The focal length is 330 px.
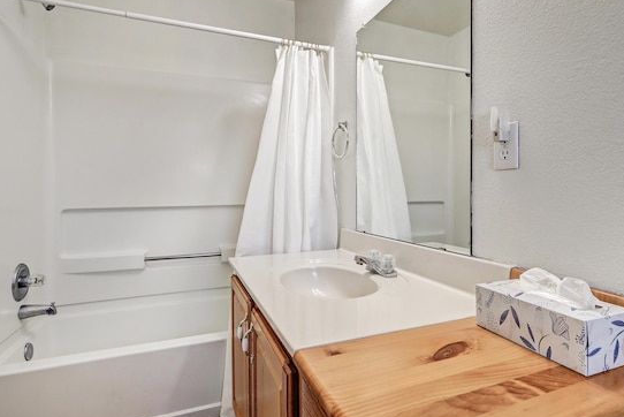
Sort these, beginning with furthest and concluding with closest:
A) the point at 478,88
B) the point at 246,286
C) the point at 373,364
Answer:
the point at 246,286 → the point at 478,88 → the point at 373,364

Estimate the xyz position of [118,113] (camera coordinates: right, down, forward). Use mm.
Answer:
(-1170, -580, 2059)

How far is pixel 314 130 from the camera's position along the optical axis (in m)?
1.64

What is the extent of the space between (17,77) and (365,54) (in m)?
1.64

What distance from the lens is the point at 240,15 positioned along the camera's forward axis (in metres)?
2.26

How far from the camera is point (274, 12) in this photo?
2.34 metres

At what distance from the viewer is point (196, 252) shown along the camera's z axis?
2236 mm

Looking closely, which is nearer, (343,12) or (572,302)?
(572,302)

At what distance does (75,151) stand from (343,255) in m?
1.68

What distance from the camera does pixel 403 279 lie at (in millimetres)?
1078

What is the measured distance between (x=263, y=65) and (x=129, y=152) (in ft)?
3.44

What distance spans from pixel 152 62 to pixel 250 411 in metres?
2.03

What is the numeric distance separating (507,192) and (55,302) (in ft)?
7.65

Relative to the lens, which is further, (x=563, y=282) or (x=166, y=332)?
(x=166, y=332)

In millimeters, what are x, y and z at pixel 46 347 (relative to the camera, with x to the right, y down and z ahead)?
(-1372, 716, 1825)

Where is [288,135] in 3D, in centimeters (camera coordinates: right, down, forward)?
(-11, -36, 162)

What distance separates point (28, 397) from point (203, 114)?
164 centimetres

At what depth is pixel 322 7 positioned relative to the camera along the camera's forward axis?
1.86 metres

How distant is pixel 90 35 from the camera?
6.53 ft

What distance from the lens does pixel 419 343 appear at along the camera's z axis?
610mm

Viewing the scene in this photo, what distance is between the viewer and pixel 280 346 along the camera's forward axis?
73 centimetres

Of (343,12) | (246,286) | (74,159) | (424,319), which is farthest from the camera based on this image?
(74,159)

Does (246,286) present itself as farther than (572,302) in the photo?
Yes
